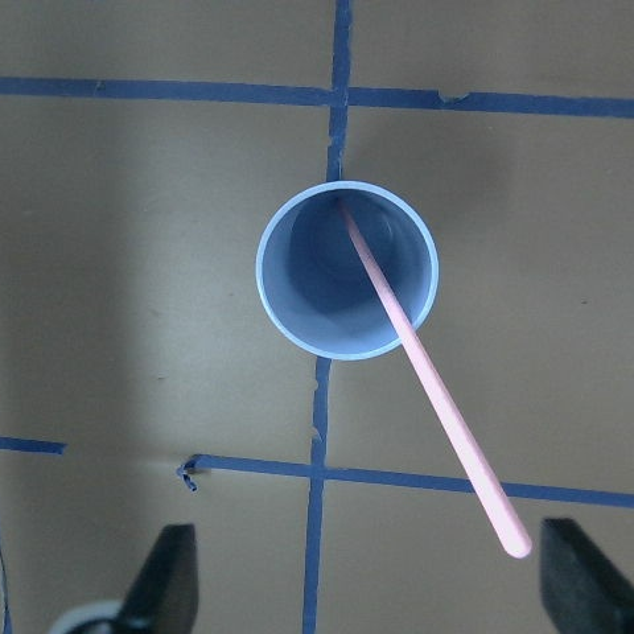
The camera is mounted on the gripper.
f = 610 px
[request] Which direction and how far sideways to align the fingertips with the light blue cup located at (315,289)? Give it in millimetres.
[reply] 15 to the left
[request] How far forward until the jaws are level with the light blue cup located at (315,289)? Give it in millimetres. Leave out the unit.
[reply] 188
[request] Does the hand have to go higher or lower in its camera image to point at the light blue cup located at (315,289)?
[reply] up
